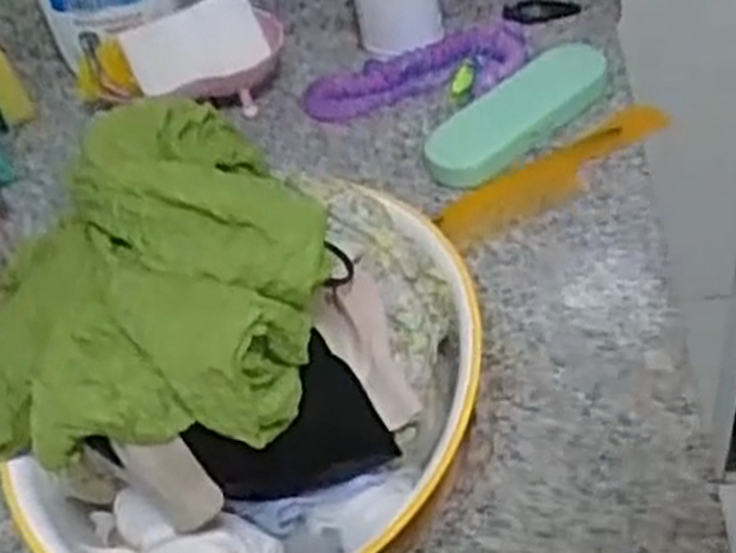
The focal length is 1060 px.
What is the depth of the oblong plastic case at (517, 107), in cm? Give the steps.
Edges: (431, 175), (606, 54)
True size ≈ 16.5 cm
Apparent size = √((606 − 431)² + (175 − 54)²) = 213 px
Distance from the camera = focal length × true size / apparent size = 1060 × 16.5 / 213 = 82.1 cm
